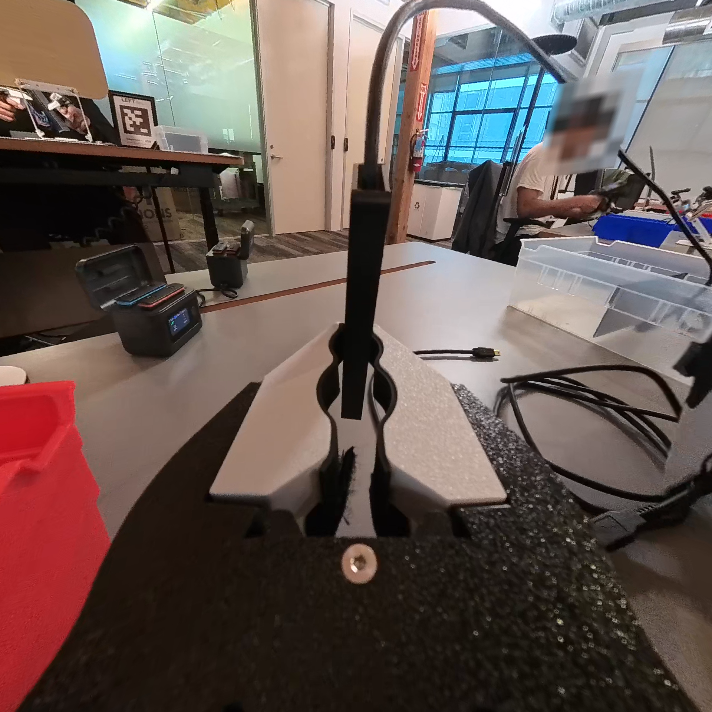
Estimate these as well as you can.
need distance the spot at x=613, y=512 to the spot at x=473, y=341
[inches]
8.8 in
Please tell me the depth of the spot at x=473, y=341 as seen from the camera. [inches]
14.9 in
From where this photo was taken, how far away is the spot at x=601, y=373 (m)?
0.338 m
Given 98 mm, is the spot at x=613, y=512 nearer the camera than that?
no
